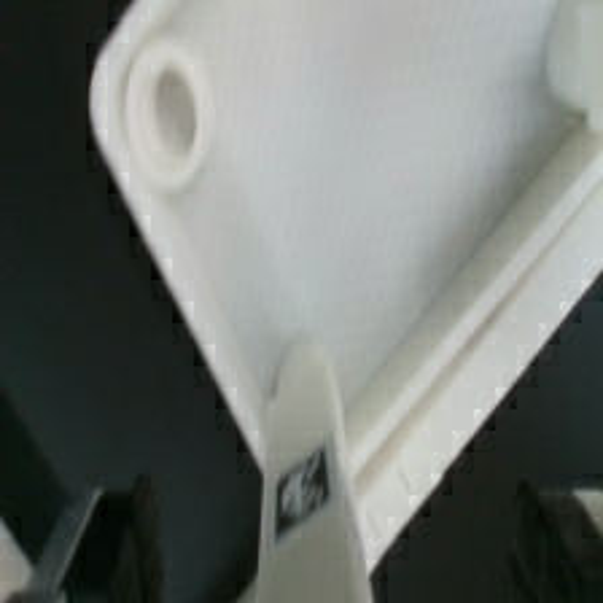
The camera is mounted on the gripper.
Operator: Of the two, the round corner socket near (170, 109) and the spot at pixel (413, 550), which is closest to the camera? Tell me briefly.
Robot: The round corner socket near (170, 109), I think.
Operator: What's the camera depth reading for the tabletop near (405, 189)? Answer in a sentence.
Robot: I'd say 0.215 meters.
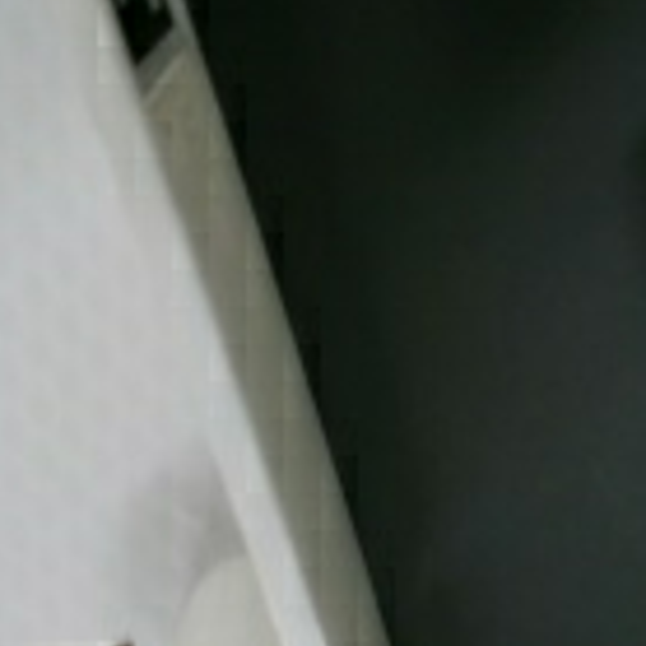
Operator: What's the camera depth reading for the spot at pixel (625, 309)? Answer in a sentence.
Robot: I'd say 0.136 meters.
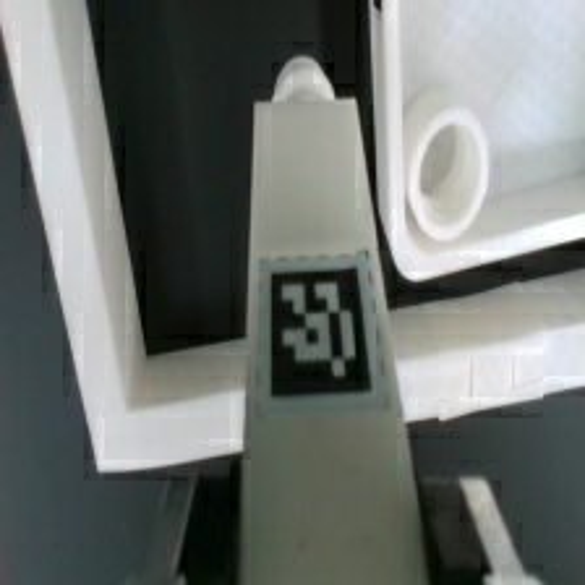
Operator: What's the camera depth reading for the spot at pixel (126, 184)? Answer in a sentence.
Robot: I'd say 0.206 meters.
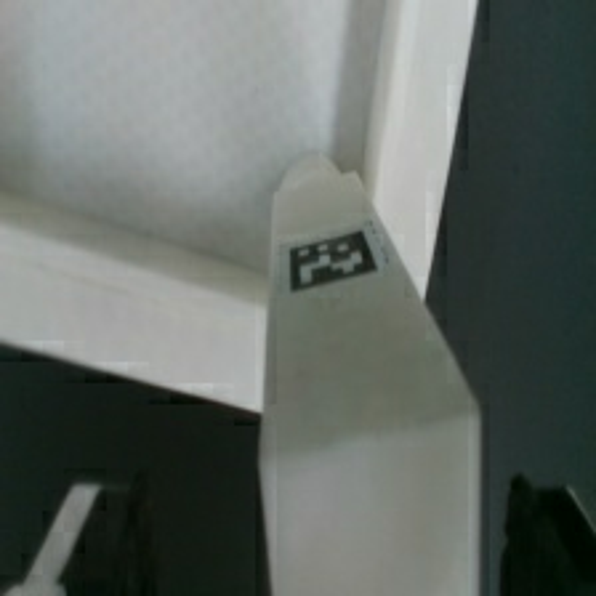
Operator: What's the camera depth reading for the spot at pixel (49, 46)? Answer in a sentence.
Robot: I'd say 0.172 meters.
